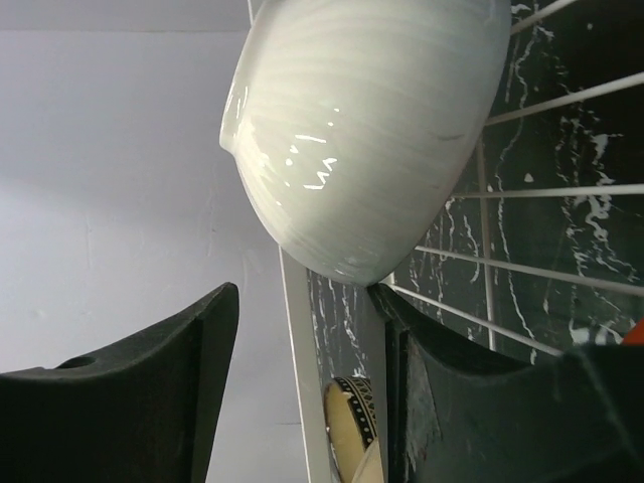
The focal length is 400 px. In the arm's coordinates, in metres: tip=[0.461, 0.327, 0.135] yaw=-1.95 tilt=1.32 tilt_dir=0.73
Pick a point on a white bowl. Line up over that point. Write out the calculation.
White bowl: at (360, 100)
Going straight down, the gripper lands at: (545, 252)
Gap right in the image: about 0.019 m, after correcting for the viewing angle (in raw pixels, the point is left of the landing spot)
Gap up in the image: about 0.069 m
Image right, in the arm's axes = (cos(yaw), sin(yaw)) = (cos(-1.95), sin(-1.95)) = (-0.370, -0.929)
Image up, in the arm's axes = (-sin(yaw), cos(yaw)) = (0.929, -0.370)
Move = gap right * image right + gap up * image up = 0.019 * (-0.370, -0.929) + 0.069 * (0.929, -0.370) = (0.057, -0.043) m
Target = tip + move = (0.461, 0.327) + (0.057, -0.043) = (0.518, 0.284) m
Distance to move = sqrt(0.057^2 + (-0.043)^2) = 0.071 m
Lined up before moving (within 0.02 m)? 0.071 >= 0.02, so no
